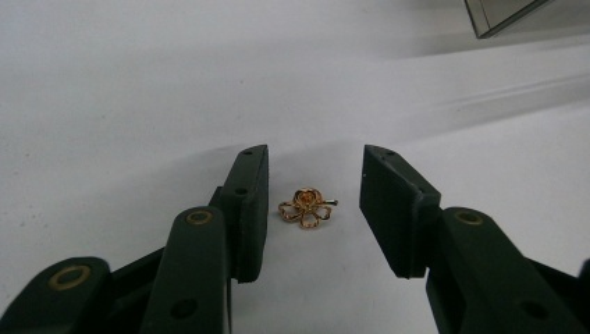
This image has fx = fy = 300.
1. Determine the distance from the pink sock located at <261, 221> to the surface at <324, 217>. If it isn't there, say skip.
skip
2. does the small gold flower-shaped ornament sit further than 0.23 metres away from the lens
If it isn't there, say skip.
no
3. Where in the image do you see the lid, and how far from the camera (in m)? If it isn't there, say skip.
skip
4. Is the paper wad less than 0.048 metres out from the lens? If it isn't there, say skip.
skip
